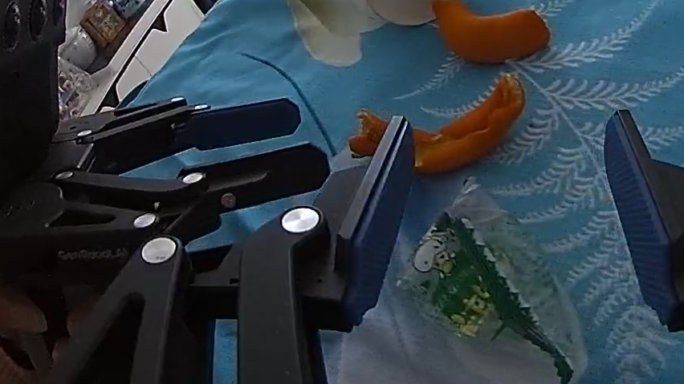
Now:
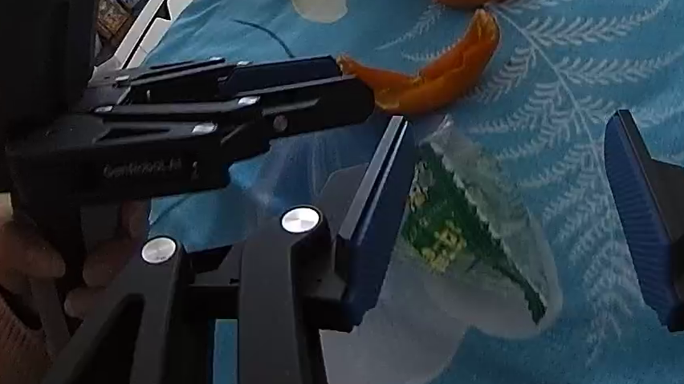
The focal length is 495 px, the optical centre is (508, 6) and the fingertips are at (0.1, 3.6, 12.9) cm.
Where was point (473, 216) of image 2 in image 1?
[502, 284]
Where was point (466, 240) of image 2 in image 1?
[494, 305]
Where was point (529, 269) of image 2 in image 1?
[556, 334]
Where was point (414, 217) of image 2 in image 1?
[443, 284]
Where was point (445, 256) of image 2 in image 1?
[474, 321]
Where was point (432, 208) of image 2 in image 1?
[459, 273]
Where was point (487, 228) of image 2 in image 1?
[517, 297]
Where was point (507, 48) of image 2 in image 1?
[530, 109]
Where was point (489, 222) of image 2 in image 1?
[518, 292]
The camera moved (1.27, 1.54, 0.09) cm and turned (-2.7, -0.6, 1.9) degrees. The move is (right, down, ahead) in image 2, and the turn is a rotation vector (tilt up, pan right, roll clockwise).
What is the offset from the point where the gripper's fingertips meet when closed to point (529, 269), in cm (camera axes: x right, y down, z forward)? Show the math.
Same point in image 1: (556, 334)
Lens distortion: too large to triangulate
Depth ≈ 12.3 cm
Right of the camera ≈ 0.6 cm
Down from the camera ≈ 7.3 cm
From the fingertips = (right, down, depth) - fingertips = (0.6, 7.3, 12.3) - (0.1, 3.6, 12.9) = (0.5, 3.7, -0.6) cm
Between the fingers? no
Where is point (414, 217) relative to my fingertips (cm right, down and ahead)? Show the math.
Same point in image 1: (443, 284)
Lens distortion: large, but it has little effect on this depth
With the camera's turn undone = (443, 284) rotated by (2.7, 0.6, -1.9) degrees = (458, 256)
Shift in x = 458 - 414 = 44 px
Pixels from centre = 458 - 508 = -50 px
Depth = (focal length × move right - pixels from centre × move ahead) / shift = (495 × 1.27 - (-50) × 0.09) / 44 = (628.65 - (-4.5)) / 44 = 633.15 / 44 = 14.4 cm
Right of the camera ≈ -3.0 cm
Down from the camera ≈ 6.7 cm
From the fingertips = (right, down, depth) - fingertips = (-3.0, 6.7, 14.4) - (0.1, 3.6, 12.9) = (-3.1, 3.1, 1.5) cm
Between the fingers? no
